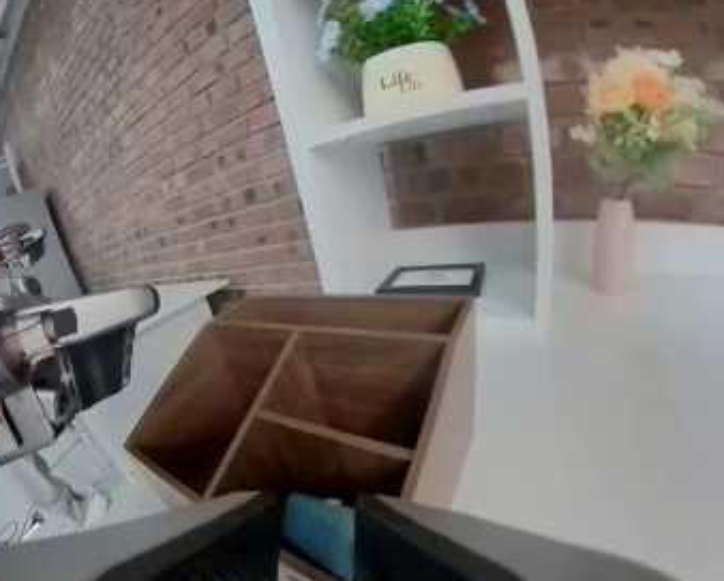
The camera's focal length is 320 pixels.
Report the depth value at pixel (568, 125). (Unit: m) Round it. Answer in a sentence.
Along the camera's viewing axis, pixel (568, 125) is 0.50 m out.
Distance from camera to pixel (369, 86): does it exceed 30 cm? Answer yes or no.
Yes
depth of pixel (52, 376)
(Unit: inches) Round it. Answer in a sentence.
The distance from the camera to pixel (52, 376) is 7 in.
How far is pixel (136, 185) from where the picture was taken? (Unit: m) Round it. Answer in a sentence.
Pixel (136, 185) has a depth from the camera of 1.06 m.
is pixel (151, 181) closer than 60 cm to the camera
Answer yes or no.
No
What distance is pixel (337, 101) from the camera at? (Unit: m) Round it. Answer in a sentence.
The distance between the lens and pixel (337, 101) is 0.44 m.
